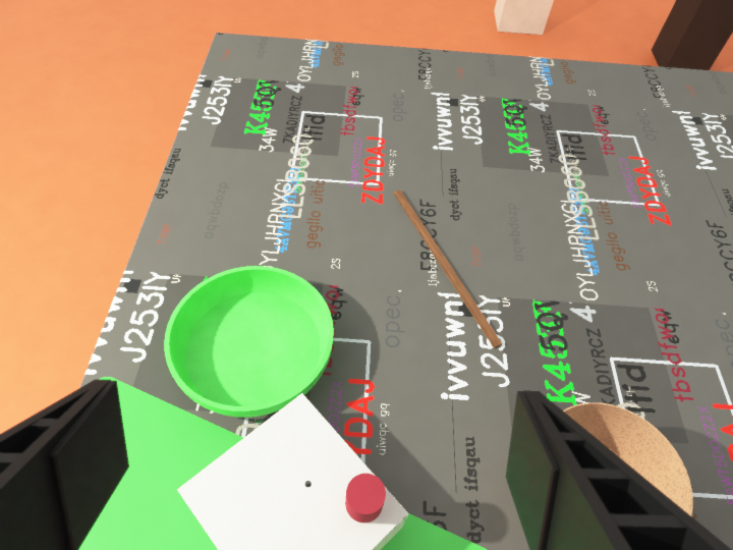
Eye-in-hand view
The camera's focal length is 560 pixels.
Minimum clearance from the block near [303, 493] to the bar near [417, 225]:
7.1 inches
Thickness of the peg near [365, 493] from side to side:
1.1 inches
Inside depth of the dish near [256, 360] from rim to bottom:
1.1 inches
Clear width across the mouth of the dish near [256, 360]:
5.5 inches
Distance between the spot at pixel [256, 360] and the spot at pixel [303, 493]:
5.7 inches
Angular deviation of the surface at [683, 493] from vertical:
3°
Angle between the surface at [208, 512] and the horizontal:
0°
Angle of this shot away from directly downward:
36°
